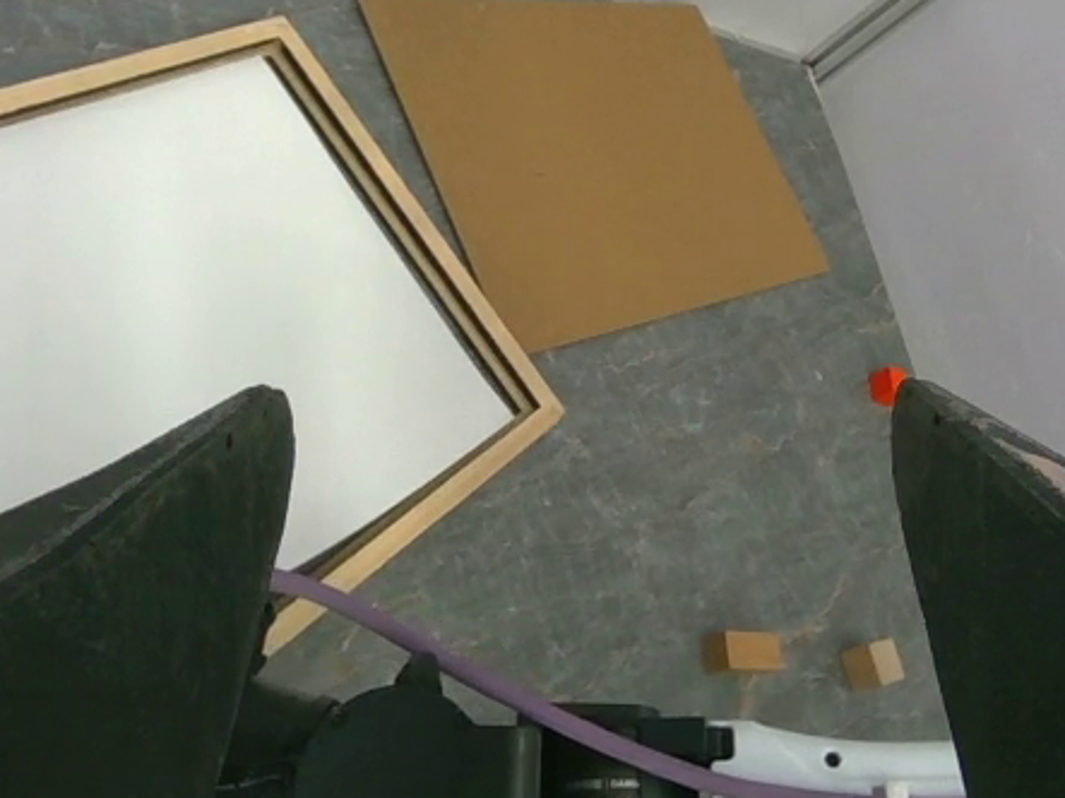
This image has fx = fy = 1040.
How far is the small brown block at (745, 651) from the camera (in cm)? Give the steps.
Real span ≈ 5.6 cm
Edge pixels: (703, 651), (782, 651)
Apparent span = 782 - 703 = 79 px
Depth = focal length · real span / apparent span = 1040 · 5.6 / 79 = 73.7 cm
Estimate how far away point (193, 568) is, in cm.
11.2
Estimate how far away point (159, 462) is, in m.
0.110
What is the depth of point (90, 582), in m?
0.090
